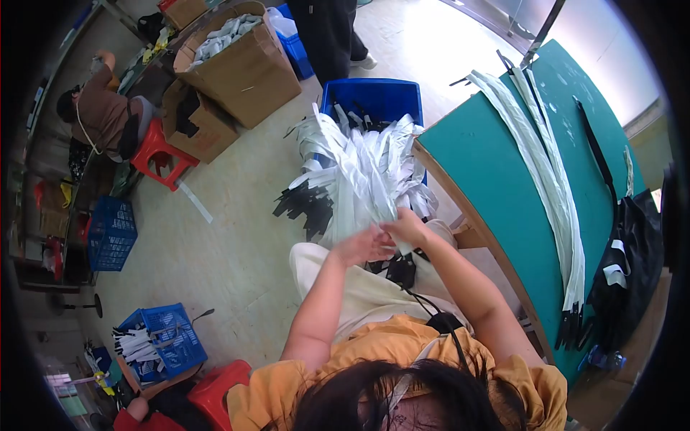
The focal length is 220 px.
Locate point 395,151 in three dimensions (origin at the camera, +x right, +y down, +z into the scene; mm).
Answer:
(166, -214, 675)

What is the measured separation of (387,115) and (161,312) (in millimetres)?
1833

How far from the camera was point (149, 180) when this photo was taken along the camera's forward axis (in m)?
1.321

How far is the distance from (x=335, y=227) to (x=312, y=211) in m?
0.125

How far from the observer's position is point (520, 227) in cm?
36.3

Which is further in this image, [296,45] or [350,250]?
[296,45]

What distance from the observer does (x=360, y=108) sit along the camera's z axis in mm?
1026

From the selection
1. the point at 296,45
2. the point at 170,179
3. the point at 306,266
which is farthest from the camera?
the point at 170,179

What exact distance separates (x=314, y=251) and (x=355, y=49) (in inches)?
41.94

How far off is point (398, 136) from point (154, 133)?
141.9 cm

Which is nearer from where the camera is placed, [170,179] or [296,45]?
[296,45]

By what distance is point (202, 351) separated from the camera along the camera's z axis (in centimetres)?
111.2

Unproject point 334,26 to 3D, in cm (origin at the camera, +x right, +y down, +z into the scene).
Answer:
(-3.6, -70.2, 58.3)

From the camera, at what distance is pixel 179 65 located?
779mm

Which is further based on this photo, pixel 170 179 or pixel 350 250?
pixel 170 179

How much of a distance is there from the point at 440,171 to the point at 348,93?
79.2cm

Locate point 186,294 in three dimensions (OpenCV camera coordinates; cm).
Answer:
(-112.9, 54.9, 121.2)

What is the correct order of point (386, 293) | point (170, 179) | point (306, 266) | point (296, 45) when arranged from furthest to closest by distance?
point (170, 179)
point (296, 45)
point (306, 266)
point (386, 293)

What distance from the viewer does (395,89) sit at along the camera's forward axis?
0.913 metres

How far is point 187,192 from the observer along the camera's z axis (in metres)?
1.279

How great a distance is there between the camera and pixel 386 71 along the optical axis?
4.101ft

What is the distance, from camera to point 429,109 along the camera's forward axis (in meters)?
1.139

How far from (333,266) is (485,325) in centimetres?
31.4
